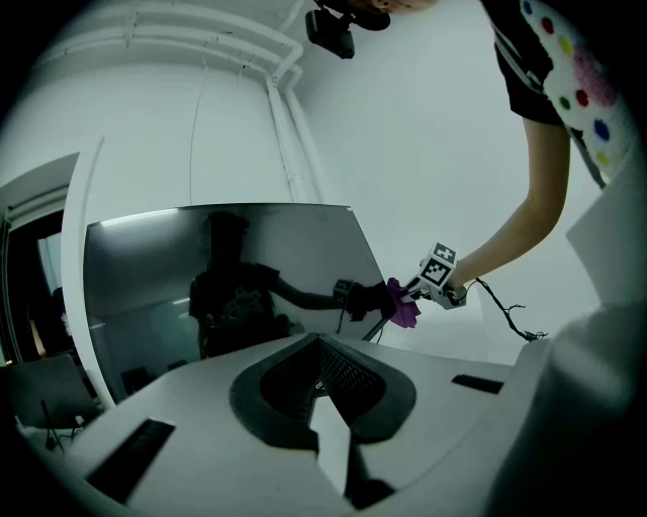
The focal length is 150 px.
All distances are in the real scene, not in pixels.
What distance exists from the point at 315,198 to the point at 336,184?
16.7 centimetres

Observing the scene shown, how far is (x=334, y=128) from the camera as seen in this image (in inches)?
34.80

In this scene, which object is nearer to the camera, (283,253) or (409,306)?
(283,253)

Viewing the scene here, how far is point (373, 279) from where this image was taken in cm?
41.9

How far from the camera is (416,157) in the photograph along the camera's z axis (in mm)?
673

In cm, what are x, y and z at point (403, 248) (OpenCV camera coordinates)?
(47.1, -5.6, 81.2)

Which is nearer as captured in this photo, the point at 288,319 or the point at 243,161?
the point at 288,319

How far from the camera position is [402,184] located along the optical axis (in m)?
0.74

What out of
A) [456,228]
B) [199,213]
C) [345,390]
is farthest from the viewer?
[456,228]

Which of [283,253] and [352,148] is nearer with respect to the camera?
[283,253]

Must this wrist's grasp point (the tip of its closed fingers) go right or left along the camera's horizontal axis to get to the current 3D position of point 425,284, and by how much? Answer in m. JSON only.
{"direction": "right", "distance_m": 0.243}

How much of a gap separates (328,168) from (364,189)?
0.31 m

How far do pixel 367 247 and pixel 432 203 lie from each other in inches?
22.23

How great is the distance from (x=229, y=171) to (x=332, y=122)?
0.80 metres

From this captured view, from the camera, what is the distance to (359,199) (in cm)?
89.3

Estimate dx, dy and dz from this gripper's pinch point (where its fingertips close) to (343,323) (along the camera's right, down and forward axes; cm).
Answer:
(3.7, 8.3, 19.3)

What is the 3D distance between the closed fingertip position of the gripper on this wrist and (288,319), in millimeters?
155

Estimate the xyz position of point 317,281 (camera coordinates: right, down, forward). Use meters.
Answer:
(-0.007, 0.046, 0.306)

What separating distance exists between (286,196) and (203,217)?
67.6 cm

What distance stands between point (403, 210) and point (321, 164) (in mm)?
631

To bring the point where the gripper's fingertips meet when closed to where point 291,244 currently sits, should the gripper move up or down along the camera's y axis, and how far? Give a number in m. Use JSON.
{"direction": "up", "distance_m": 0.081}

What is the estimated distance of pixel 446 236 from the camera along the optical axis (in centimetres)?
67.2

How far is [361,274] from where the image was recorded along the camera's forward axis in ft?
1.29

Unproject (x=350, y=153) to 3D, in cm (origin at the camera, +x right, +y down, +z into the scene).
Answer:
(18.5, -67.7, 86.4)

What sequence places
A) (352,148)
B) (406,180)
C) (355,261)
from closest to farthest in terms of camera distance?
(355,261) → (406,180) → (352,148)

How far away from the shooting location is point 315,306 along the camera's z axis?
0.28 metres

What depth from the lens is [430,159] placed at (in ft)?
2.08
